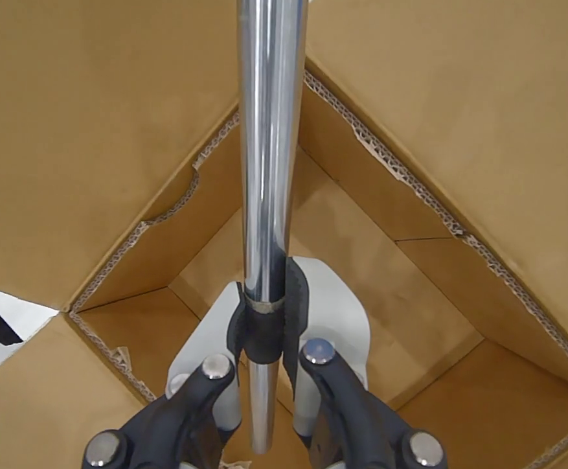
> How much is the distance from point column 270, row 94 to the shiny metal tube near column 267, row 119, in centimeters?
~0.6 cm
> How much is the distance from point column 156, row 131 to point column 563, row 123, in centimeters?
~20.2 cm
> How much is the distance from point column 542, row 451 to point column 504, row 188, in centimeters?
~17.8 cm
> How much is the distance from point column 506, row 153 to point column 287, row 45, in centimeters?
~13.8 cm
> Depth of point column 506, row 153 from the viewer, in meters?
0.161 m or so.
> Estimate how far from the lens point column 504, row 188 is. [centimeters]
It's 16.5 cm away.
